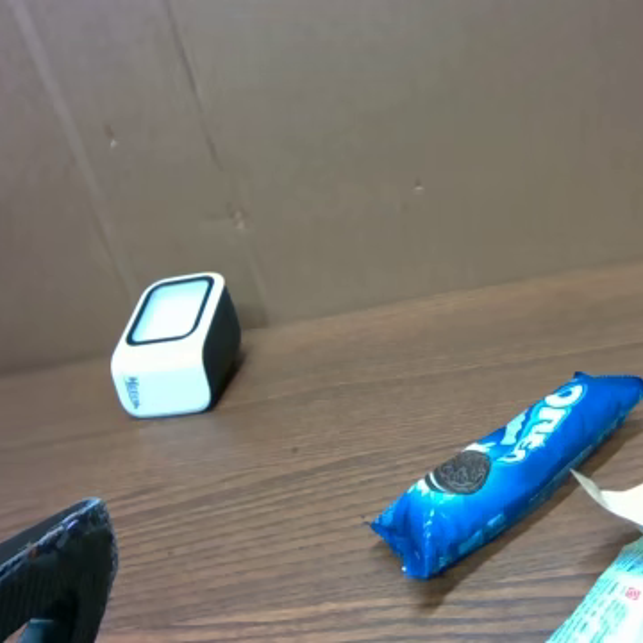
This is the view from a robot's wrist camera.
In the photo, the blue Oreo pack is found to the right of the gripper.
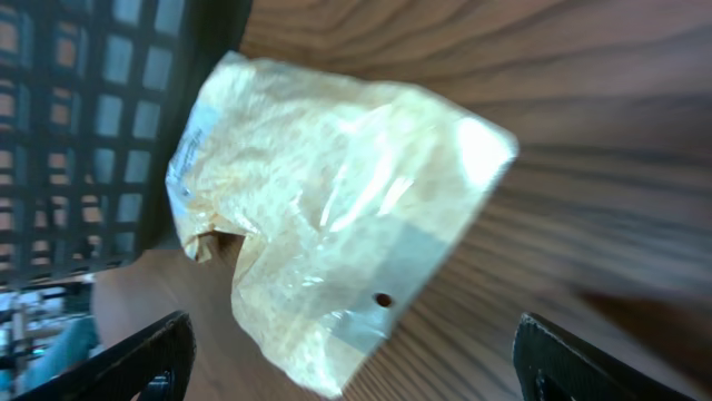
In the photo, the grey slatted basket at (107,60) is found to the left of the gripper.
